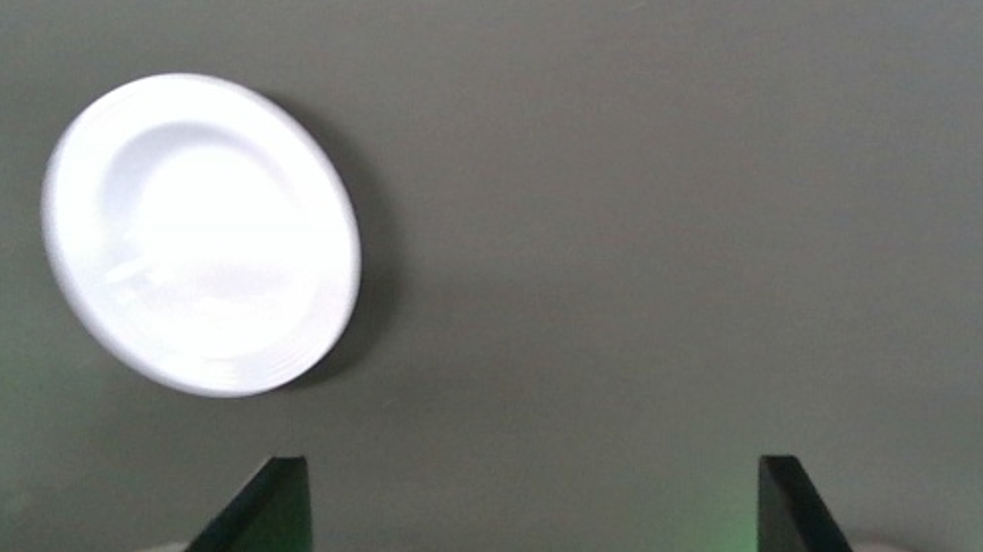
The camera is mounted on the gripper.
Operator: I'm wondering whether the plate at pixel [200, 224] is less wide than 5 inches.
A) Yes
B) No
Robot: B
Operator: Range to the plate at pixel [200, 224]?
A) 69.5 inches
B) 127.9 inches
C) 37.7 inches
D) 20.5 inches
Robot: D
